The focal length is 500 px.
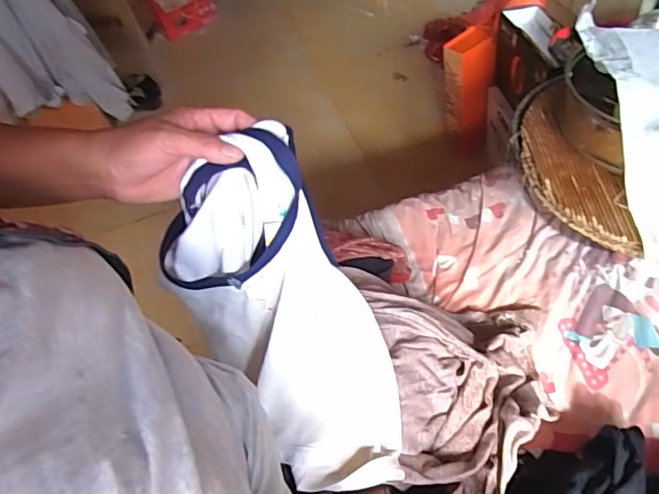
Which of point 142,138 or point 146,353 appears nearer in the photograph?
point 146,353

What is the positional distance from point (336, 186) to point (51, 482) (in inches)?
67.41

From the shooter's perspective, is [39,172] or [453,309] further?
[453,309]

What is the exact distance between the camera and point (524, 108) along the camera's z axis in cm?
96.8

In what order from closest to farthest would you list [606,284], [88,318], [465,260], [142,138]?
[88,318] → [142,138] → [606,284] → [465,260]

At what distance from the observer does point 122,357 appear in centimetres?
30.4

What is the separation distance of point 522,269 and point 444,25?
2.049 m

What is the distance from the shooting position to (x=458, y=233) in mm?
1021

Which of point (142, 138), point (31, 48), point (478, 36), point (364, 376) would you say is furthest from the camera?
point (31, 48)

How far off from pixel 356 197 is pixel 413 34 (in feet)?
3.948

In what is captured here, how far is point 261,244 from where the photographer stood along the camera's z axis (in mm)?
498

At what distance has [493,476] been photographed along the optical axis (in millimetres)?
638

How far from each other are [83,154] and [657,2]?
6.917 feet

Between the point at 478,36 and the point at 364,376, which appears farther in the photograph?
the point at 478,36

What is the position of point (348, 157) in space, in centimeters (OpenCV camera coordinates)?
(8.3, -34.8, 198.1)

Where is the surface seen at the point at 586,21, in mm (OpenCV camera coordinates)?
(503, -443, 926)

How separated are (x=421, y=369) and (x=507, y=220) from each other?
0.455 metres

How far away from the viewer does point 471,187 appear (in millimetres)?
1103

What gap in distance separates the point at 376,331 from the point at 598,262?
528 millimetres

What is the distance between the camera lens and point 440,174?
181.9cm

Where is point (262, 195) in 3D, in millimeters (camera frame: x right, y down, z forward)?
(-59, -47, 475)

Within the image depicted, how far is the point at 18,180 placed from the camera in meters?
0.434

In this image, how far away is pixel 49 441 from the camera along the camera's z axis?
239mm
